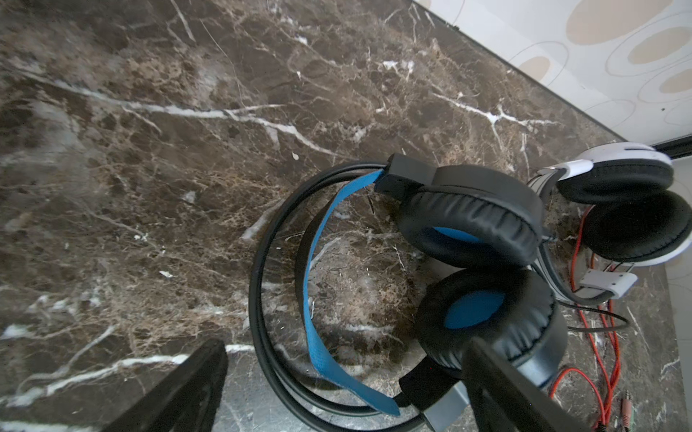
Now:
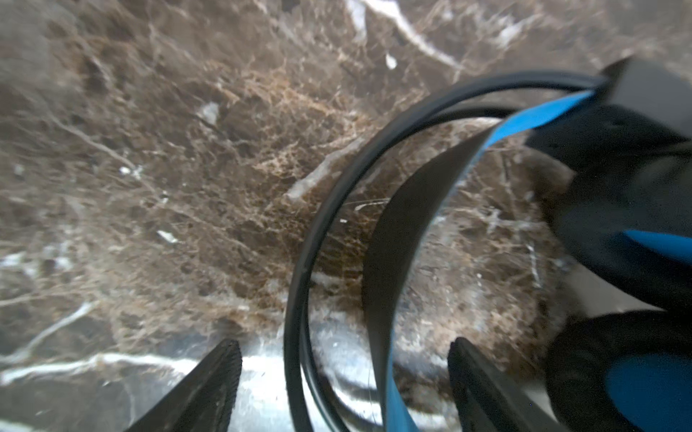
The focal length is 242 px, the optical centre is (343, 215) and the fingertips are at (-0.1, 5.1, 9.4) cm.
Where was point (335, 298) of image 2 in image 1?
[278, 297]
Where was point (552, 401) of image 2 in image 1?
[419, 338]
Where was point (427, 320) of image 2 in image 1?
[339, 302]
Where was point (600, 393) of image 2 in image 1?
[441, 322]
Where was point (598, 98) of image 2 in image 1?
[385, 171]
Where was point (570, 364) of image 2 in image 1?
[425, 310]
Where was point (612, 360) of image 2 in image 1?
[446, 303]
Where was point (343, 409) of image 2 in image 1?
[293, 370]
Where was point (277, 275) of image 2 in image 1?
[239, 288]
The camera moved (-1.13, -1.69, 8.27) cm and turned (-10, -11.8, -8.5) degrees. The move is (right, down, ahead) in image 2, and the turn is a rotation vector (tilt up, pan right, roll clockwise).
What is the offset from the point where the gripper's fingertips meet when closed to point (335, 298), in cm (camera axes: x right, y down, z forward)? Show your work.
In image 1: (278, 297)
Lens distortion: small
With the camera's turn undone = (278, 297) rotated by (10, 11.8, 8.5) degrees = (323, 244)
Disparity in y = 244 − 298 = -54 px
Pixels from centre = 244 − 215 = 29 px
Depth = (focal length × move down − pixels from centre × move ahead) / disparity = (242 × (-1.69) − 29 × 8.27) / (-54) = (-408.98 − 239.83) / (-54) = -648.81 / (-54) = 12.0 cm
Right of the camera ≈ -0.4 cm
Down from the camera ≈ 3.8 cm
From the fingertips = (right, down, depth) − fingertips = (-0.4, 3.8, 12.0) − (-0.1, 5.1, 9.4) = (-0.3, -1.3, 2.6) cm
Between the fingers? no
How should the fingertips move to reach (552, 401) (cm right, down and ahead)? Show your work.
In image 1: (419, 338)
Lens distortion: small
With the camera's turn undone = (419, 338) rotated by (10, 11.8, 8.5) degrees = (453, 309)
Disparity in x = 453 − 552 = -99 px
Pixels from centre = 453 − 343 = 110 px
Depth = (focal length × move right − pixels from centre × move ahead) / disparity = (242 × (-1.13) − 110 × 8.27) / (-99) = (-273.46 − 909.7) / (-99) = -1183.16 / (-99) = 12.0 cm
Right of the camera ≈ 10.4 cm
Down from the camera ≈ 8.6 cm
From the fingertips = (right, down, depth) − fingertips = (10.4, 8.6, 12.0) − (-0.1, 5.1, 9.4) = (10.5, 3.5, 2.6) cm
Between the fingers? no
